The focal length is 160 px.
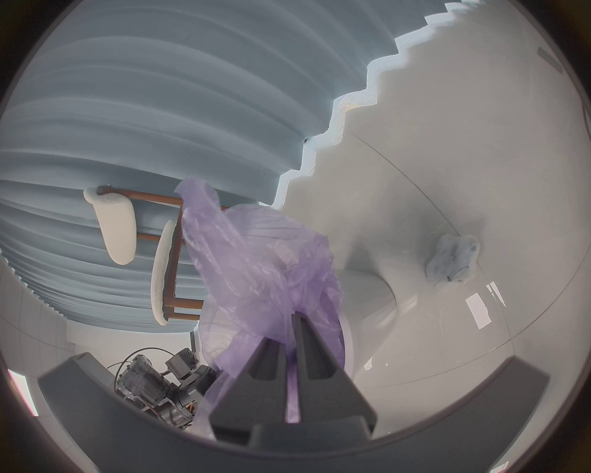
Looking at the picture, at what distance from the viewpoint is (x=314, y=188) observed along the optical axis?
0.541m

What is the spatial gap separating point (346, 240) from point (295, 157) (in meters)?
0.352

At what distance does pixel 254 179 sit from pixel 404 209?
1.780 ft

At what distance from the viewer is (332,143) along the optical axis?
1.622 feet

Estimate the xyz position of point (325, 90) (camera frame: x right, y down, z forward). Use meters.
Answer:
(0.106, -0.496, 0.420)

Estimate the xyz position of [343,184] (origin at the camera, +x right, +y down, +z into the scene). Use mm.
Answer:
(144, -153, 444)

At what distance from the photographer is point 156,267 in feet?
1.166

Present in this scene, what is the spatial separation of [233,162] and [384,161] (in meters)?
0.509

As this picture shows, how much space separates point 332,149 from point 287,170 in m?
0.215

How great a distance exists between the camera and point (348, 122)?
0.443 m

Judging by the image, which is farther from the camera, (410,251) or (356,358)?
(410,251)

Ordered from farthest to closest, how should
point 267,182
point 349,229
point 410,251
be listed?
point 267,182 > point 349,229 > point 410,251

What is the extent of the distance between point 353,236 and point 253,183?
1.461 feet

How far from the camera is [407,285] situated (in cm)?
28.2

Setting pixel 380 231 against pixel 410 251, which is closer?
pixel 410 251

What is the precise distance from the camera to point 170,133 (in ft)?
1.240

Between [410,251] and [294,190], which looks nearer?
[410,251]

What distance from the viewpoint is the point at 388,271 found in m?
0.318

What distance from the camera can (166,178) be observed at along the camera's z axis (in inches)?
18.75

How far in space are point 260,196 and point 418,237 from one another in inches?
22.84

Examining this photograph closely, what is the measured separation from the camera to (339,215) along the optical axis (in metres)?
0.447

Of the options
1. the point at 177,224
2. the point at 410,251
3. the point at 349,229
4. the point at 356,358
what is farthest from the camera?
the point at 177,224

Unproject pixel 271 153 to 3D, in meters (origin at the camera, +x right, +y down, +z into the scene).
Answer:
(-0.080, -0.282, 0.504)
